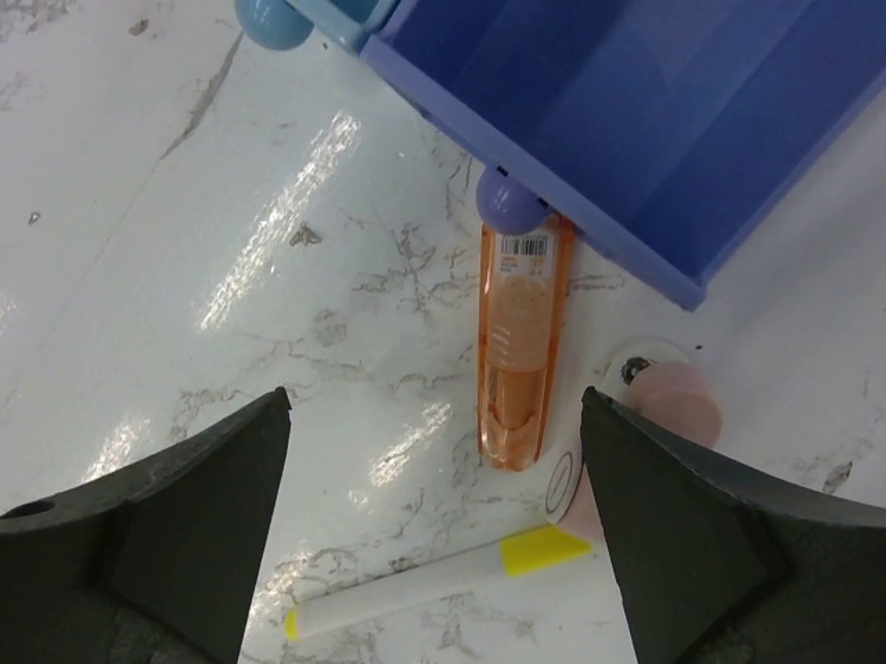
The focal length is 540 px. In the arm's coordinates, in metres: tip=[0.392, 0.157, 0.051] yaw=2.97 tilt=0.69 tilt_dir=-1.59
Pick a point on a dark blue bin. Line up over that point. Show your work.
Dark blue bin: at (662, 121)
Going straight down, the gripper lands at: (447, 374)
Offset right in the image ≈ 0.063 m
Offset up in the image ≈ 0.078 m
Image right, in the arm's axes = (cos(yaw), sin(yaw)) = (cos(2.97), sin(2.97)) = (-0.985, 0.171)
Image up, in the arm's axes = (-sin(yaw), cos(yaw)) = (-0.171, -0.985)
Move = offset right · image right + offset up · image up = 0.063 · (-0.985, 0.171) + 0.078 · (-0.171, -0.985) = (-0.075, -0.066) m
Target = tip + move = (0.392, 0.157) + (-0.075, -0.066) = (0.317, 0.091) m
Distance to move = √((-0.075)² + (-0.066)²) = 0.100 m
Lined up before moving (within 0.02 m)? 0.100 ≥ 0.02, so no
